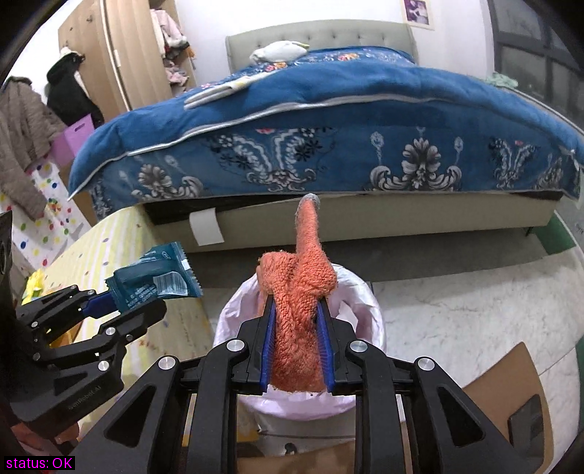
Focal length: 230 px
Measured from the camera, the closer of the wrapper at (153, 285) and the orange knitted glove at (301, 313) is the orange knitted glove.
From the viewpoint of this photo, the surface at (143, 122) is 348 millimeters away.
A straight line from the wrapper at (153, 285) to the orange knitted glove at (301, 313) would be 108 millimeters long.
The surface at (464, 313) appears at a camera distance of 524 millimeters.
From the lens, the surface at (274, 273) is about 126 millimeters away.
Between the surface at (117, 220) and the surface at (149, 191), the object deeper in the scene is the surface at (149, 191).
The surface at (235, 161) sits 406 millimeters from the camera.
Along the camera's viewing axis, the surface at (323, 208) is 538 millimeters out.
